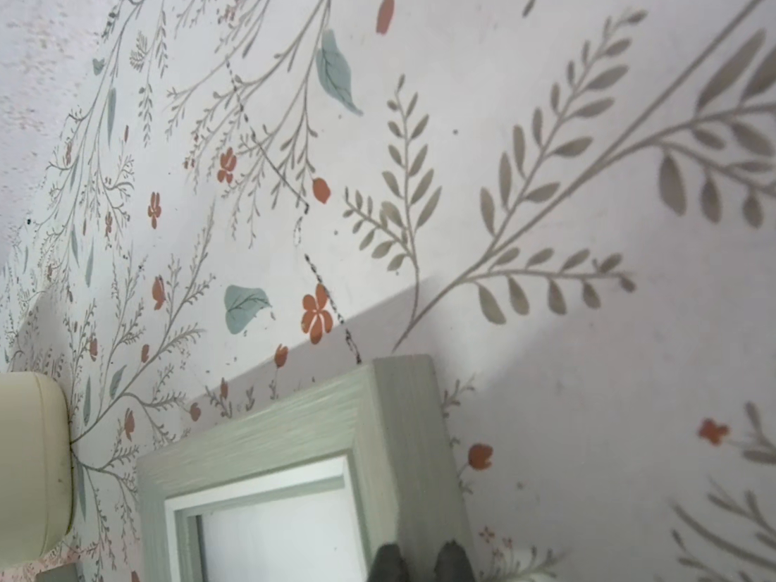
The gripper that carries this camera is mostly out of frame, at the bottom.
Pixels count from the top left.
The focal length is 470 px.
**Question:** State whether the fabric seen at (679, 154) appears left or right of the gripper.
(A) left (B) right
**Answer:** B

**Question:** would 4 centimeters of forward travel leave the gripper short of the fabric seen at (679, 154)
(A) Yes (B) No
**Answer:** B

